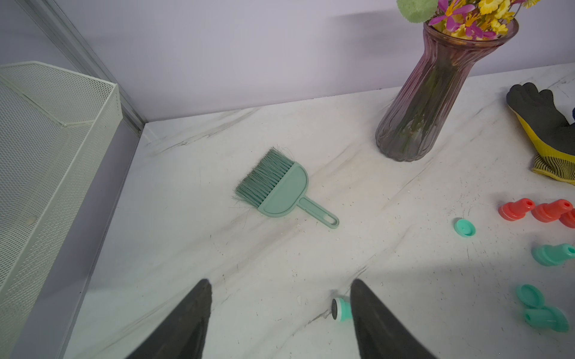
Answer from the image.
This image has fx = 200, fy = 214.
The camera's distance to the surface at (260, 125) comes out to 489 mm.
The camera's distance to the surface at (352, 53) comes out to 465 mm.
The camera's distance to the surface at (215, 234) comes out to 360 mm.
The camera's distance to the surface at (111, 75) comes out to 456 mm.
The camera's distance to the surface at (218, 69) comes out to 465 mm.
